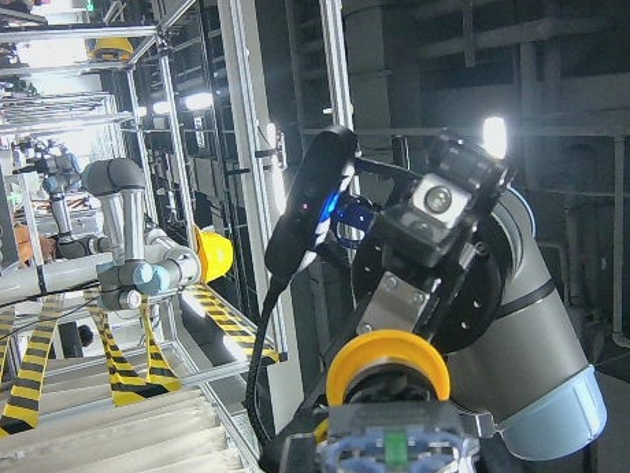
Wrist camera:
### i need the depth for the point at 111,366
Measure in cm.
About 199.3 cm.

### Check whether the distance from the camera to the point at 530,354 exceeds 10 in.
Yes.

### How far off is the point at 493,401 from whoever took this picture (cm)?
About 42.2 cm.

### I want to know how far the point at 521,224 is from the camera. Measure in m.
About 0.414 m.

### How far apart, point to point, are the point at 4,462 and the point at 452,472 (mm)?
About 3128 mm.

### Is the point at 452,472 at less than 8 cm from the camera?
No.

